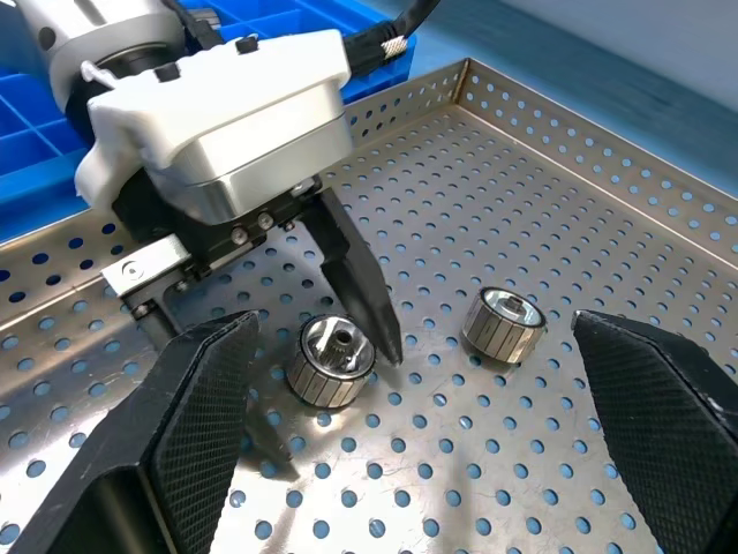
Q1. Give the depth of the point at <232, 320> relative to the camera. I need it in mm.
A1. Depth: 93 millimetres.

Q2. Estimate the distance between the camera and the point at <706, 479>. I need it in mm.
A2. 62 millimetres, roughly.

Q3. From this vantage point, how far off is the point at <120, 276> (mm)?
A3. It's 137 millimetres away.

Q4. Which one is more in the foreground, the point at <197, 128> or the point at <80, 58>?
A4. The nearer one is the point at <197, 128>.

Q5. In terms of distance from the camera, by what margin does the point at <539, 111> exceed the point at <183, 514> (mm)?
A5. Roughly 289 millimetres farther from the camera.

